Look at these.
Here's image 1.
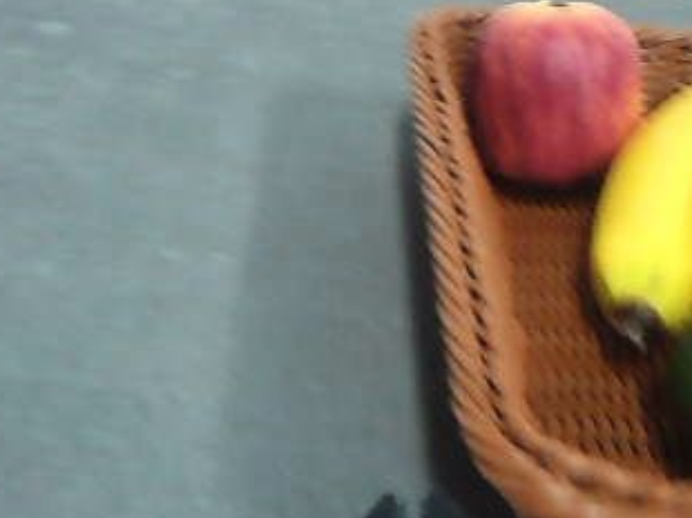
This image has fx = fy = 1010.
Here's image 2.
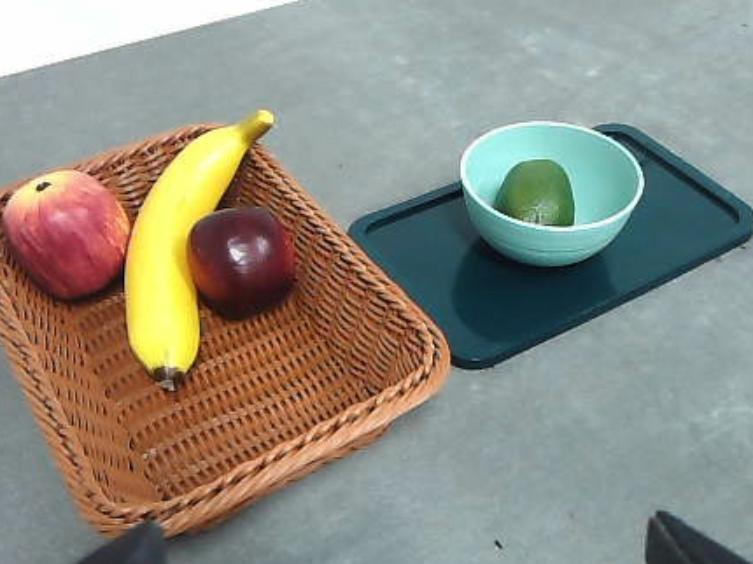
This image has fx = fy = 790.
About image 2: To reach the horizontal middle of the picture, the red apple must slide right.
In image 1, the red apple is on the right.
